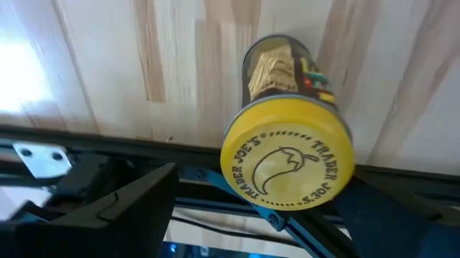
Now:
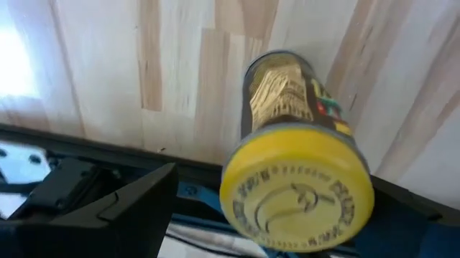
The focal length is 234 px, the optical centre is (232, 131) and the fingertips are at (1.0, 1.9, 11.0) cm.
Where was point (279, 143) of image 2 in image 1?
[266, 111]
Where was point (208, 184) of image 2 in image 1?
[214, 167]
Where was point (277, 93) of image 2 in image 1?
[268, 72]
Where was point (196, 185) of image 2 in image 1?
[203, 168]
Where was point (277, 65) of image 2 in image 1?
[270, 48]
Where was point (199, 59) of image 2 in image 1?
[195, 50]
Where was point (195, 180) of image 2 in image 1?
[202, 164]
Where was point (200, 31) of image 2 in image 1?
[194, 23]
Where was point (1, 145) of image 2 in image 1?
[26, 146]
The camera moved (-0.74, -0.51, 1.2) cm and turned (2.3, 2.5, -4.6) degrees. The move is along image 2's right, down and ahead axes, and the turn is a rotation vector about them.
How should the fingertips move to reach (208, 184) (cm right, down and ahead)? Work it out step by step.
Same point in image 1: (214, 167)
Lens distortion: small
Without the rotation = (214, 167) rotated by (-2.3, -2.5, 4.6) degrees = (200, 175)
Shift in y = 175 - 184 = -9 px, too small to triangulate
Depth by eye ≈ 19.9 cm
Right of the camera = (x - centre x) · depth / focal length = (208 - 232) · 19.9 / 234 = -2.0 cm
Down from the camera = (y - centre y) · depth / focal length = (184 - 131) · 19.9 / 234 = 4.5 cm
From the fingertips = (right, down, depth) - fingertips = (-2.0, 4.5, 19.9) - (1.0, 1.9, 11.0) = (-3.0, 2.6, 8.9) cm
Would the fingertips close on that exact spot? no
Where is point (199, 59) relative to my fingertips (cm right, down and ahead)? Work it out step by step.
Same point in image 1: (195, 50)
Lens distortion: small
Without the rotation = (195, 50) rotated by (-2.3, -2.5, 4.6) degrees = (191, 57)
Shift in x = 191 - 199 = -8 px, too small to triangulate
Depth by eye ≈ 16.1 cm
Right of the camera = (x - centre x) · depth / focal length = (199 - 232) · 16.1 / 234 = -2.3 cm
Down from the camera = (y - centre y) · depth / focal length = (59 - 131) · 16.1 / 234 = -5.0 cm
From the fingertips = (right, down, depth) - fingertips = (-2.3, -5.0, 16.1) - (1.0, 1.9, 11.0) = (-3.3, -6.9, 5.1) cm
Would the fingertips close on that exact spot? no
